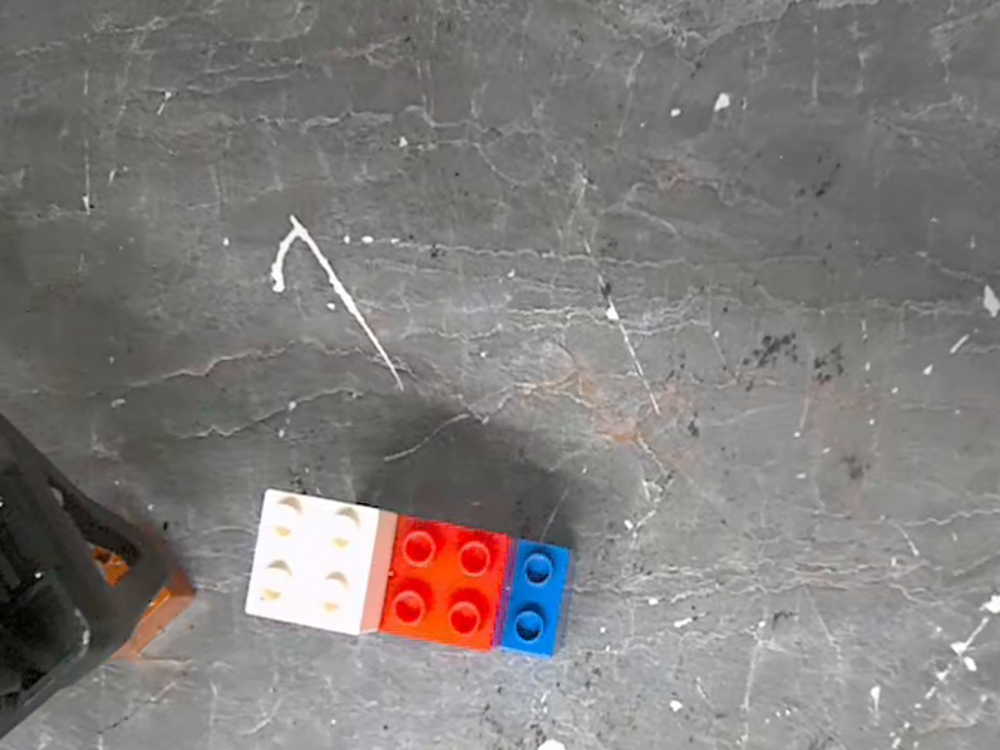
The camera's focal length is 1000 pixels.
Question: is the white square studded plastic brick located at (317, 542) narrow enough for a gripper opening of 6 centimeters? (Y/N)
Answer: Y

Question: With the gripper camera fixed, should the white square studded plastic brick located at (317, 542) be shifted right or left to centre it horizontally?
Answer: right

